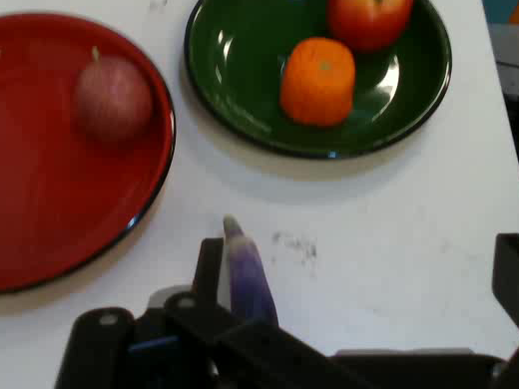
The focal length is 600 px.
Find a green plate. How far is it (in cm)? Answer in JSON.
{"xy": [246, 40], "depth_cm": 54.8}
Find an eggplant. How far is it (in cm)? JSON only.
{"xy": [248, 273], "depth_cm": 40.3}
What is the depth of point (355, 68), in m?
0.534
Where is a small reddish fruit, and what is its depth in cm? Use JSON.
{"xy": [111, 99], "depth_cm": 45.4}
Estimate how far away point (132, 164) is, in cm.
48.1
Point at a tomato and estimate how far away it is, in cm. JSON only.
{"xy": [369, 3], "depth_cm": 49.5}
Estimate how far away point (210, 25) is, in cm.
54.2
